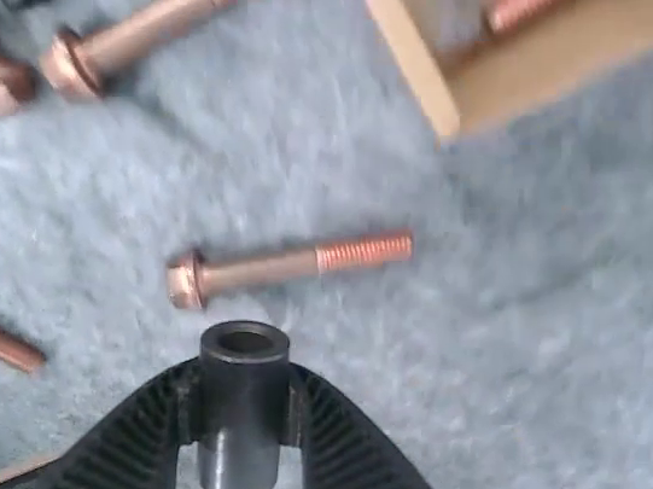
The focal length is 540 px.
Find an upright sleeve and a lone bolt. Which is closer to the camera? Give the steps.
Upright sleeve: at (244, 415), depth ≈ 11.0 cm
Lone bolt: at (284, 268), depth ≈ 16.7 cm
Depths: 11.0 < 16.7
Closer: upright sleeve
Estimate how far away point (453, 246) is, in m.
0.164
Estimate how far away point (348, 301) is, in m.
0.173
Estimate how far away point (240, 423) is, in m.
0.111
